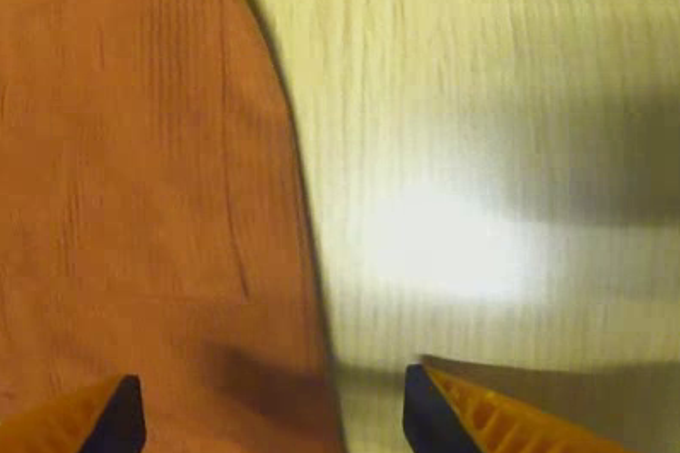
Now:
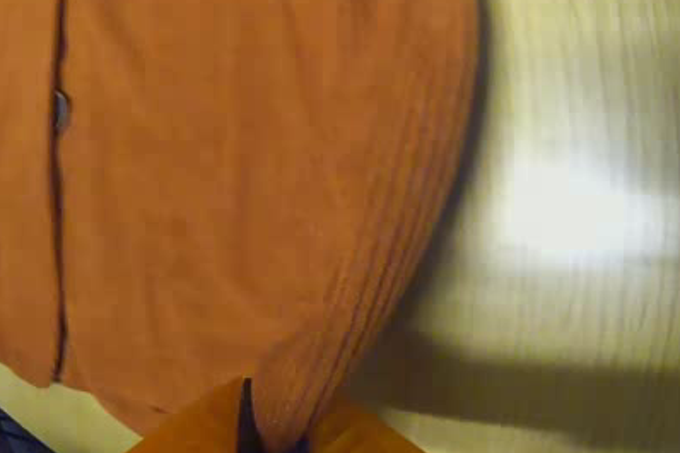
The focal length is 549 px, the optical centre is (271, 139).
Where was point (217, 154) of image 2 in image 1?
[56, 175]
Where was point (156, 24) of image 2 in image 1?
[16, 60]
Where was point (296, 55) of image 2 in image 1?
[119, 96]
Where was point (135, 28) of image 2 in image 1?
[0, 62]
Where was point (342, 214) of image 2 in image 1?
[145, 227]
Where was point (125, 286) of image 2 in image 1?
out of view
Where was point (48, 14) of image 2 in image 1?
out of view
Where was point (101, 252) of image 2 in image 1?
out of view
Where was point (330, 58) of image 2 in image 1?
[144, 101]
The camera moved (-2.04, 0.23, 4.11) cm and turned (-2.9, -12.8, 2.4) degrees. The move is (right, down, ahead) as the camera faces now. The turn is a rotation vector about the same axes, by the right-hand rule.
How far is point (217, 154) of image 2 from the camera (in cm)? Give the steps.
Same point in image 1: (56, 175)
Lens distortion: too large to triangulate
Depth ≈ 19.1 cm
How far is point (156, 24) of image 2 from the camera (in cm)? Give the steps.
Same point in image 1: (16, 60)
Lens distortion: too large to triangulate
Depth ≈ 21.9 cm
